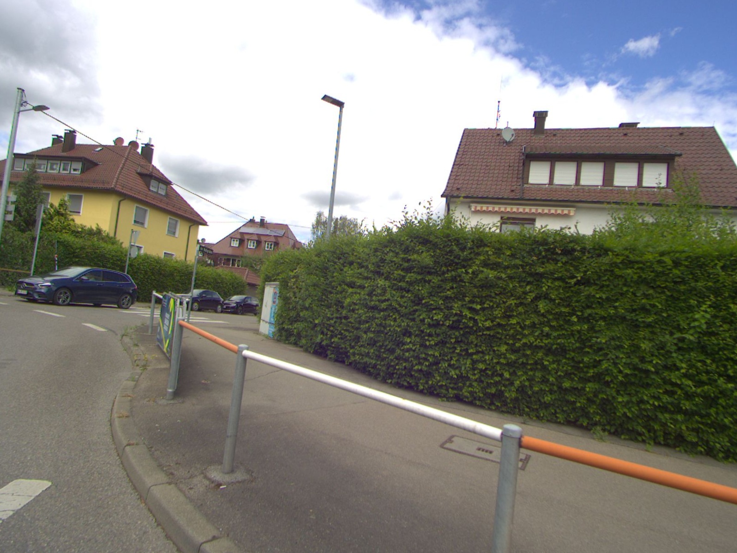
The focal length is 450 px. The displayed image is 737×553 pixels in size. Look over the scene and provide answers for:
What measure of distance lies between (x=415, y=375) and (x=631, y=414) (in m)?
2.82

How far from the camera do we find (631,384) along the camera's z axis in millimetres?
5898

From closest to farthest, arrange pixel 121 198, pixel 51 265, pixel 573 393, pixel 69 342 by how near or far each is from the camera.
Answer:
pixel 573 393, pixel 69 342, pixel 51 265, pixel 121 198

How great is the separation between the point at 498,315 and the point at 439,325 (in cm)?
88

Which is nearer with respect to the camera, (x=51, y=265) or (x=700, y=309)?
(x=700, y=309)

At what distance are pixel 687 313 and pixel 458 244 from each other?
2973 millimetres

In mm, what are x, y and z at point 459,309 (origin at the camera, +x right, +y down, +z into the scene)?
(1304, 464, 6640)

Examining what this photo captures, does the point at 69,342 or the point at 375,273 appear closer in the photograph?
the point at 375,273

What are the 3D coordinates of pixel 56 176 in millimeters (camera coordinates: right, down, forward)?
(-23202, -7168, 33038)

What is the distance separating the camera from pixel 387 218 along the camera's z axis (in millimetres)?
7851

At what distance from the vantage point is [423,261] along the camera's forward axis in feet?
22.9

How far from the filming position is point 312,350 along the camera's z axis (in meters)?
10.2

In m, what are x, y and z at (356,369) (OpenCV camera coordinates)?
(-0.24, 1.71, 8.66)

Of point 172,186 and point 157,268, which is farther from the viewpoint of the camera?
point 172,186

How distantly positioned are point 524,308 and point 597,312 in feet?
2.94

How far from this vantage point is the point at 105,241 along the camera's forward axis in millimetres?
26673

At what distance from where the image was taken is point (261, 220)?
64889mm

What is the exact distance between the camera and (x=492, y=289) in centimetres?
666

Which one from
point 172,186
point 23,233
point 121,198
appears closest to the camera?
point 23,233

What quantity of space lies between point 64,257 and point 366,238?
62.7 feet

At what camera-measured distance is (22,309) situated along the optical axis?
13.5 metres

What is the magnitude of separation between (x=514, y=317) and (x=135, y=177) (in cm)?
3563

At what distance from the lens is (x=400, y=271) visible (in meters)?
7.40
